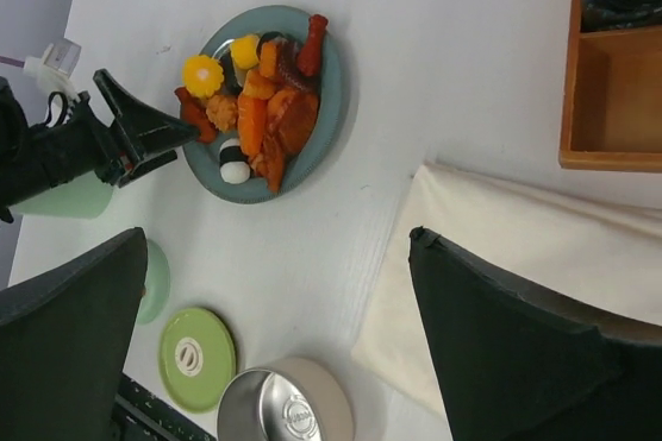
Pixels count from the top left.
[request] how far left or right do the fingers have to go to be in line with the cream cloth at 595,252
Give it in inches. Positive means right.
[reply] 9
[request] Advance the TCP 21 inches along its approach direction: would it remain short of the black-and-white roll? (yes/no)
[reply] no
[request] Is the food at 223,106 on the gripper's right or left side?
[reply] left
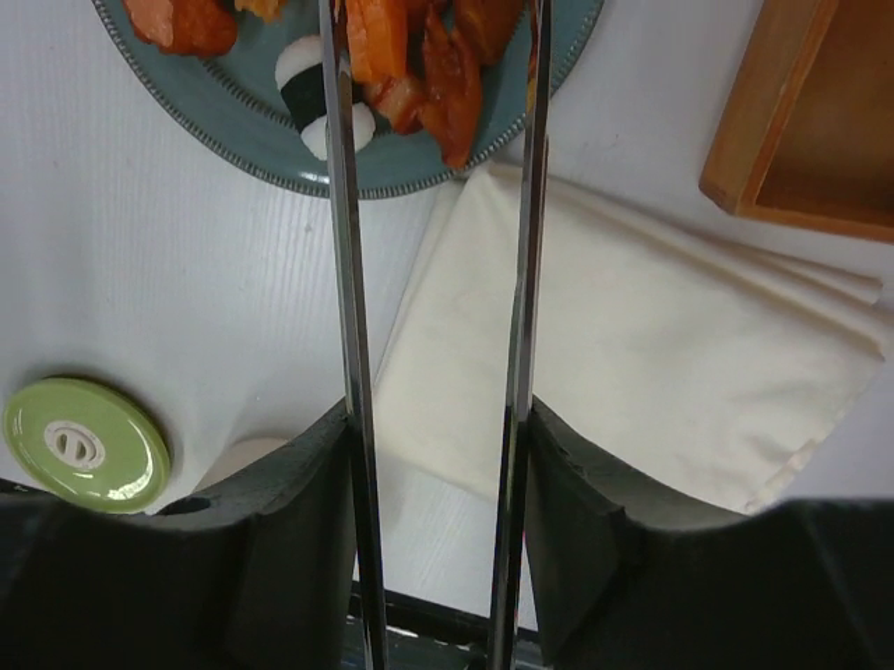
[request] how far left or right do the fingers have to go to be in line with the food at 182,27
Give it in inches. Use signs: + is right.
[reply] -4
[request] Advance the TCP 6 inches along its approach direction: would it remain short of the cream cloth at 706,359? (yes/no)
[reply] no
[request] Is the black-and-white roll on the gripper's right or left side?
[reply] left
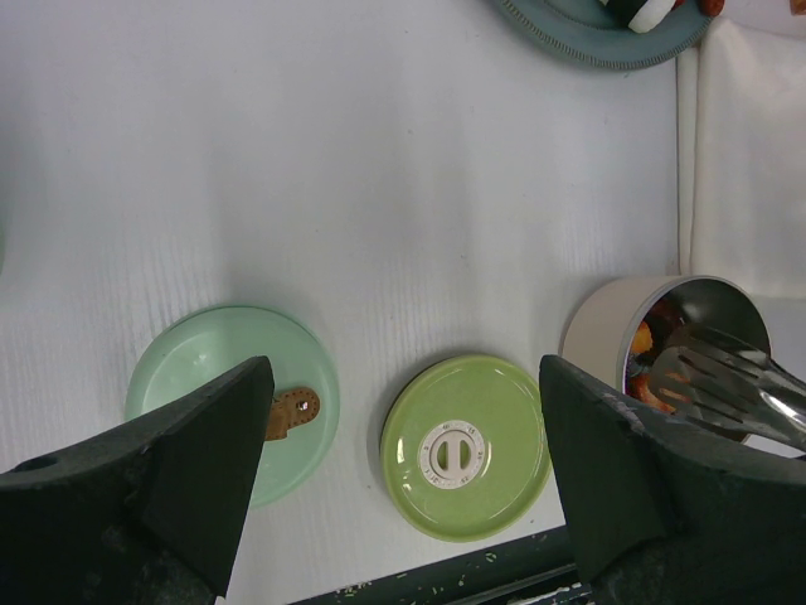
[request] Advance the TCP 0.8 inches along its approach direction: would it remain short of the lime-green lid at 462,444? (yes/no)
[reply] yes
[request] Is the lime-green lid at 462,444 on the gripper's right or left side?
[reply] right
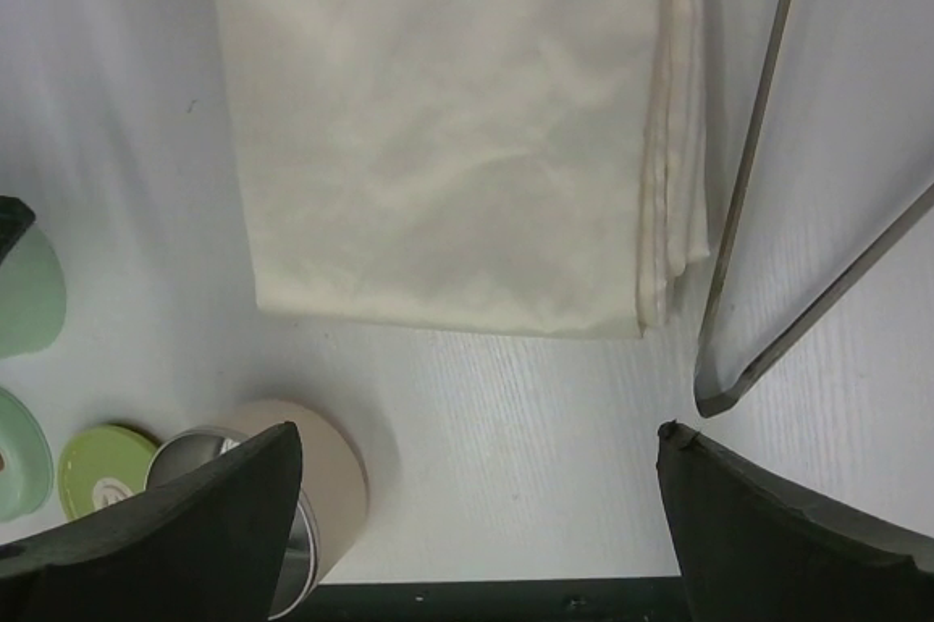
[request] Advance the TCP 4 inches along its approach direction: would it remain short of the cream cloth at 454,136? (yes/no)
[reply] yes
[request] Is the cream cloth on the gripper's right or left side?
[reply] left
